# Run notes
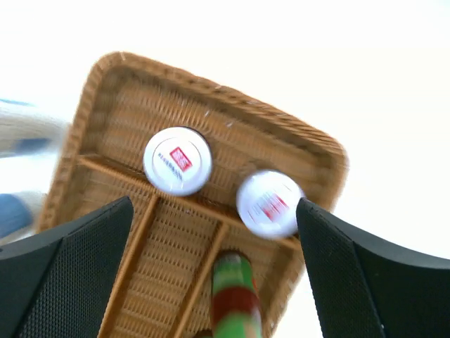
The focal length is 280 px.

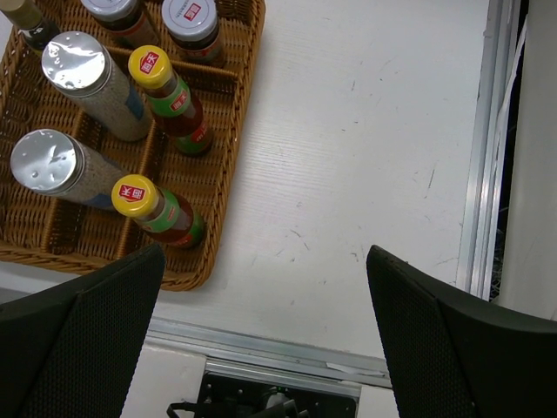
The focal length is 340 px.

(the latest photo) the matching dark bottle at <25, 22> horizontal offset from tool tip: left by 24 centimetres
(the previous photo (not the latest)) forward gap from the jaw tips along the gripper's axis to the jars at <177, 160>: 8 centimetres
